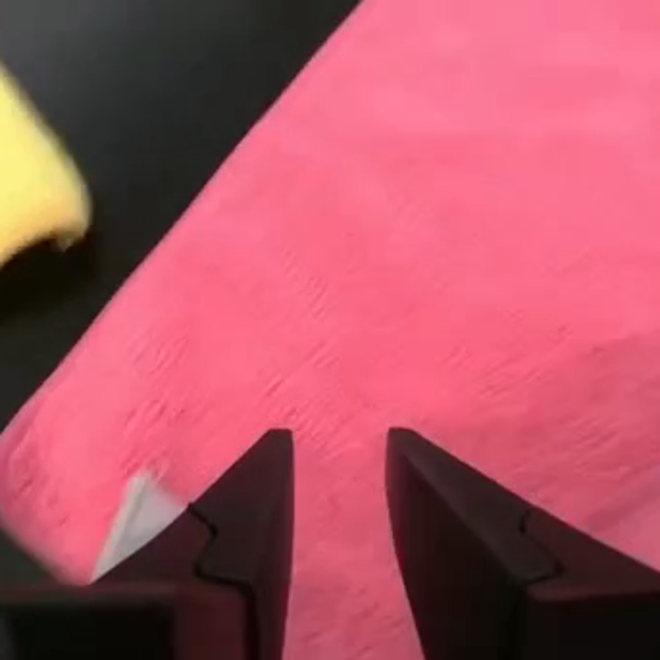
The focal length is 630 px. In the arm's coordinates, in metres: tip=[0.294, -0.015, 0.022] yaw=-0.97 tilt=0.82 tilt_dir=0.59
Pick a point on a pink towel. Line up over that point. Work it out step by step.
Pink towel: pixel (533, 251)
Going straight down, the gripper lands at: (334, 497)
Gap right in the picture ≈ 0.052 m
Gap up in the picture ≈ 0.059 m
Picture right, in the arm's axes = (cos(yaw), sin(yaw)) = (cos(-0.97), sin(-0.97)) = (0.565, -0.825)
Picture up, in the arm's axes = (-sin(yaw), cos(yaw)) = (0.825, 0.565)
Move = gap right × picture right + gap up × picture up = 0.052 × (0.565, -0.825) + 0.059 × (0.825, 0.565) = (0.078, -0.010) m
Goal = tip + move = (0.294, -0.015) + (0.078, -0.010) = (0.372, -0.025) m
Distance to move = √(0.078² + (-0.010)²) = 0.079 m
Lined up before moving (within 0.02 m)? 0.079 ≥ 0.02, so no
